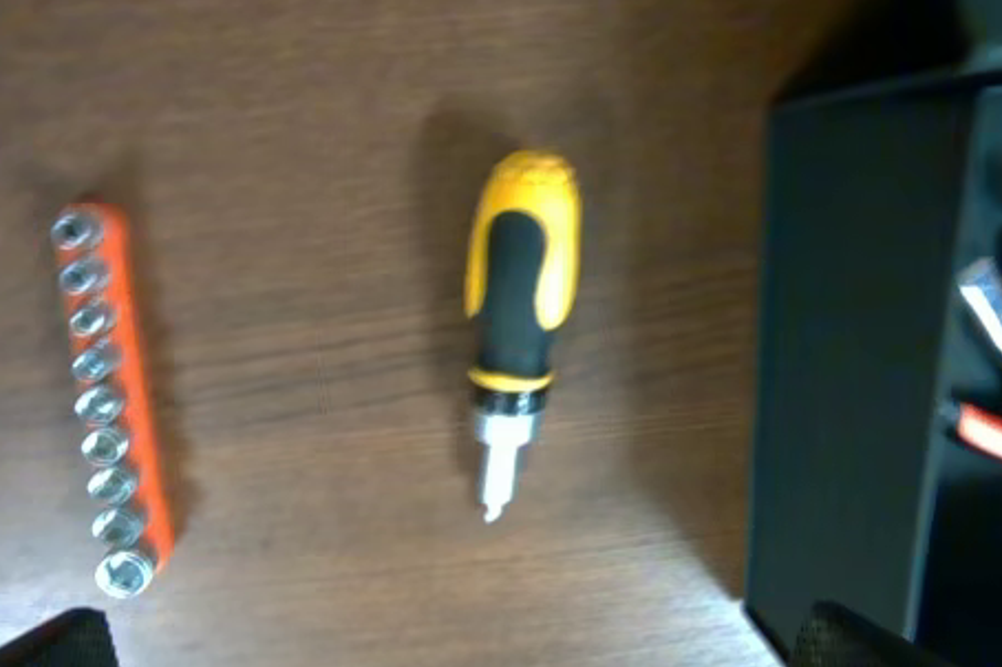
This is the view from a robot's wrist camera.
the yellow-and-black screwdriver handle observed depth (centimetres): 19.6
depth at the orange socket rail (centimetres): 22.4
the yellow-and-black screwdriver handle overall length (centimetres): 6.8
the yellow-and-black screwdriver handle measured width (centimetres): 3.1
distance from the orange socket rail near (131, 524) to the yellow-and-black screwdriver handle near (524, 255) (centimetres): 14.7
